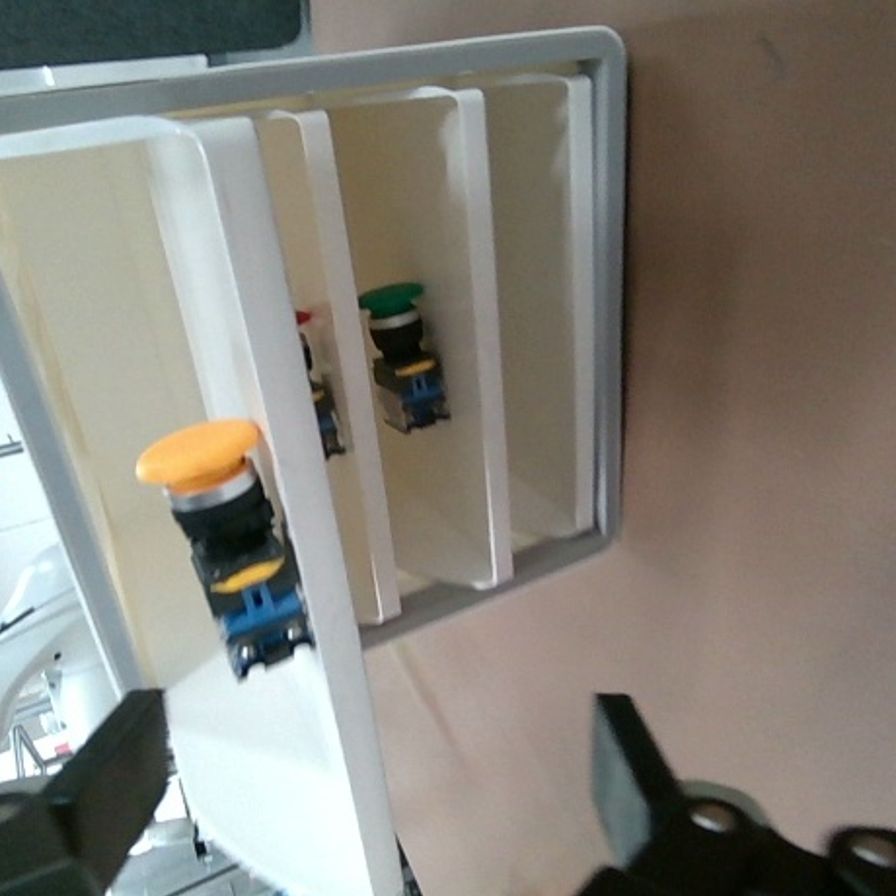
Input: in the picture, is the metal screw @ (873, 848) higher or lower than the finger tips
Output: lower
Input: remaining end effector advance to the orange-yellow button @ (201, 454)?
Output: 12.5 cm
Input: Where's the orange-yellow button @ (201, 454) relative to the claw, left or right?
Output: left
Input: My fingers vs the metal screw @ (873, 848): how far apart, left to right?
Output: right: 6.8 cm
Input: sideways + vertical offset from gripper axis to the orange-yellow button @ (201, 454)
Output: left: 7.5 cm; up: 5.1 cm
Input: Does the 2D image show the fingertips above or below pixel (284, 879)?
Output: above
